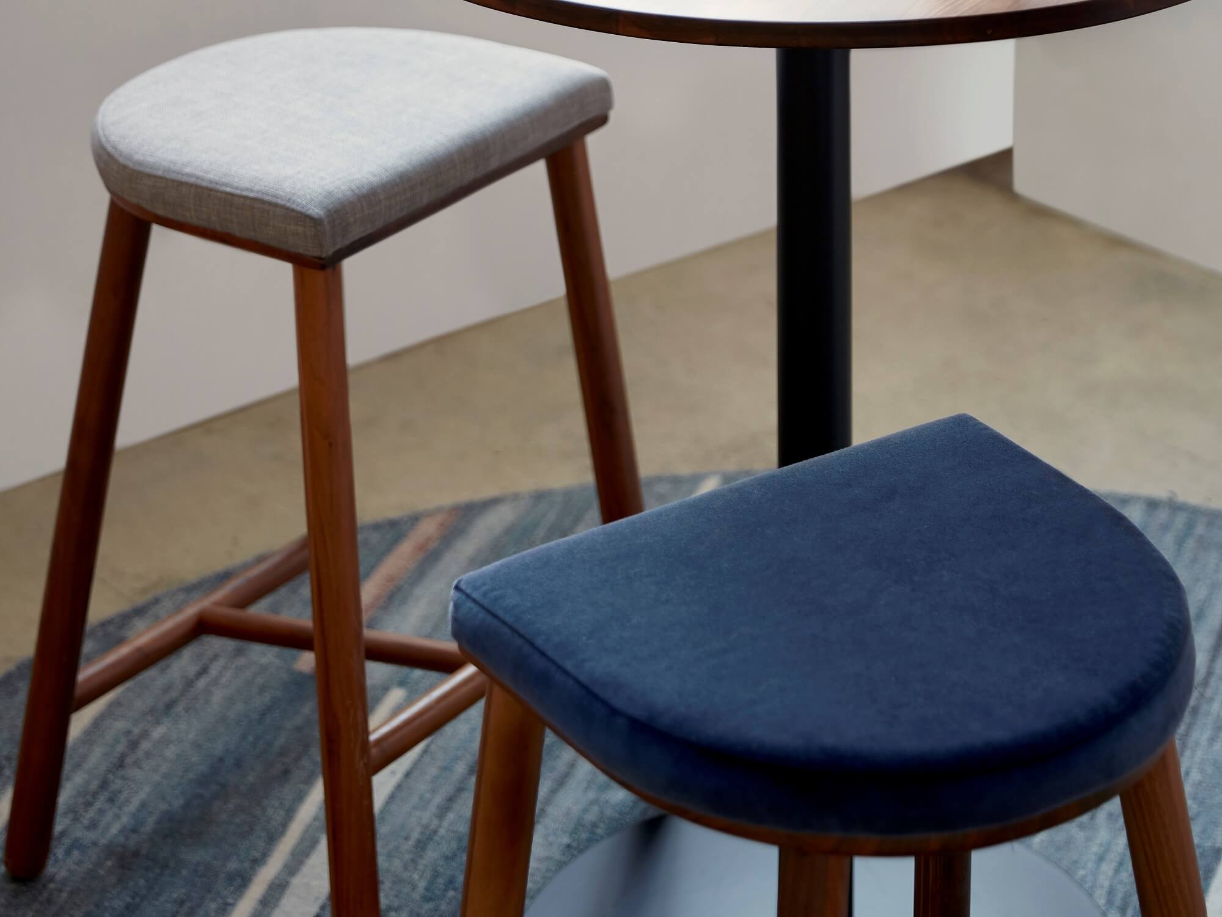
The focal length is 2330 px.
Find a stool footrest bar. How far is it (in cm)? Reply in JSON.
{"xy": [304, 637], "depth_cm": 215.1}
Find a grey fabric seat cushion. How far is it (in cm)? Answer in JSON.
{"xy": [335, 131], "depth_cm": 174.8}
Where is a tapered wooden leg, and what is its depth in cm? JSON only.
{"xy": [595, 334], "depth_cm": 196.6}
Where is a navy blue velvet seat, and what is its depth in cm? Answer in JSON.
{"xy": [855, 640], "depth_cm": 133.7}
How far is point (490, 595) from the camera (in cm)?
139.6
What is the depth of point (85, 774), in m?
2.18
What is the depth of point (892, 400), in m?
2.81
